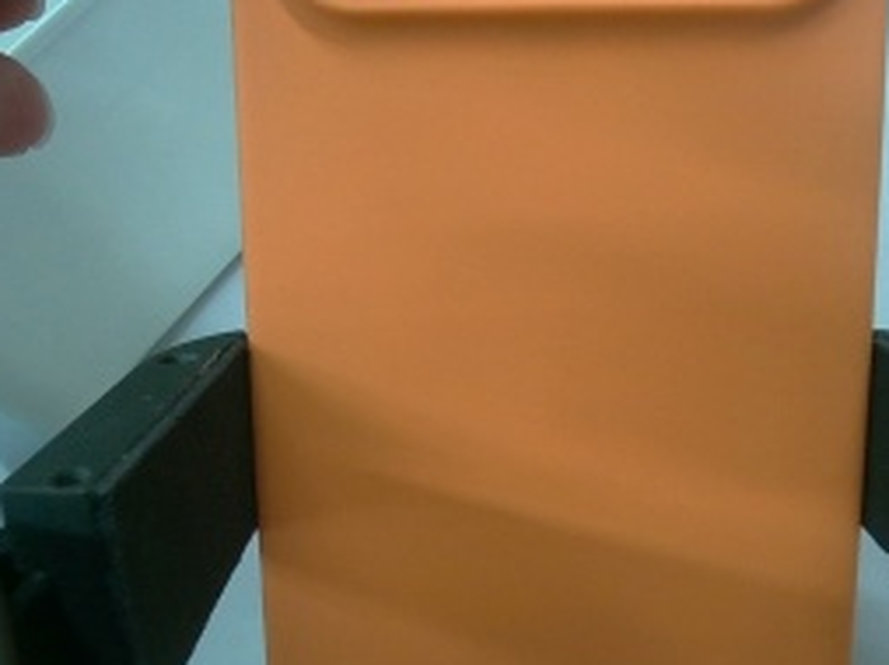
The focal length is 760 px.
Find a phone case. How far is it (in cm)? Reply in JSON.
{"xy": [565, 155], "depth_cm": 8.2}
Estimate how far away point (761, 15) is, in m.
0.078
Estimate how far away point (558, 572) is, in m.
0.089
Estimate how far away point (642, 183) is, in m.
0.082
